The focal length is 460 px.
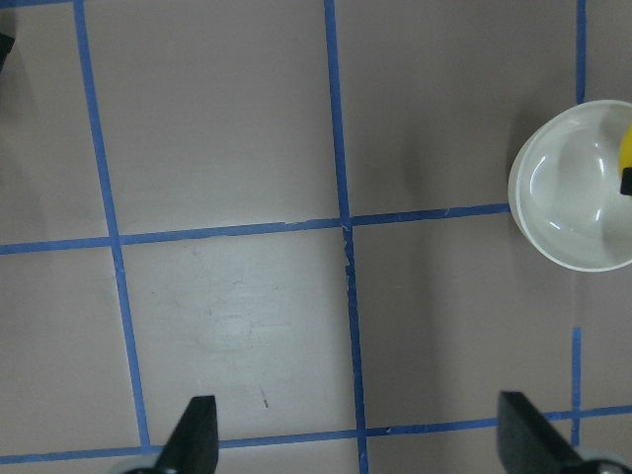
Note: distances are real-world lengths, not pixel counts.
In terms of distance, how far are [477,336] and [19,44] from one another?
0.551 meters

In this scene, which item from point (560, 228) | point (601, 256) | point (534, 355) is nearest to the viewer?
point (601, 256)

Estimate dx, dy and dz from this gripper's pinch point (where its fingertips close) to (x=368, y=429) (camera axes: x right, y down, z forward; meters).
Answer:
(0.044, 0.156, 0.353)

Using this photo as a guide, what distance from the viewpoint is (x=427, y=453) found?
519 mm

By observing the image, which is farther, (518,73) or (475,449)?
(475,449)

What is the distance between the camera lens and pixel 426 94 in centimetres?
45.5

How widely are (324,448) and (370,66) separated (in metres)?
0.414

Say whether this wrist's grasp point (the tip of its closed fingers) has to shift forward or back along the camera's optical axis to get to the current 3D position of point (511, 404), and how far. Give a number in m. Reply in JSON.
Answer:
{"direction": "back", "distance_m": 0.025}

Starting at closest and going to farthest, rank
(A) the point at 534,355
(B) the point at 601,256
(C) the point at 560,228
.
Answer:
(B) the point at 601,256, (C) the point at 560,228, (A) the point at 534,355

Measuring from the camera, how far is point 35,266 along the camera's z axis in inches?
18.84

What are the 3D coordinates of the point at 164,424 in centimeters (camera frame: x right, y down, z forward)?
(-17.2, 20.6, 51.0)

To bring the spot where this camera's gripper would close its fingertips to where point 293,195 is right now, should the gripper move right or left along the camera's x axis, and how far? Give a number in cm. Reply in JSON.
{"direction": "left", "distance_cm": 3.8}

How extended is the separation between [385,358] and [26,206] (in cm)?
40.8

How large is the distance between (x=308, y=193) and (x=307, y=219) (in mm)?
28

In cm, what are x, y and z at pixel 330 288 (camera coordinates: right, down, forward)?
(1.2, 5.3, 48.6)

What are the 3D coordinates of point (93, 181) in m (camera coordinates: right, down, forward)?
(-0.229, -0.059, 0.465)

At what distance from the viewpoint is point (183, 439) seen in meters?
0.118

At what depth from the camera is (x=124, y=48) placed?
1.457 feet

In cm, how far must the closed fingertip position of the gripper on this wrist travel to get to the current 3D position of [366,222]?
32.6

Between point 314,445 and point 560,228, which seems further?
point 314,445

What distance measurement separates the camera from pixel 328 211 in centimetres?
47.3

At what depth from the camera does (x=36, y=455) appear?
514mm

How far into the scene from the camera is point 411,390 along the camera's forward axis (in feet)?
1.662

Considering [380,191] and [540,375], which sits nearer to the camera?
[380,191]

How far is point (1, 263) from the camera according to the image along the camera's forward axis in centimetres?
47.7

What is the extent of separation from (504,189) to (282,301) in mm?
259

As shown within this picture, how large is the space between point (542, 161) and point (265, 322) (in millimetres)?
331
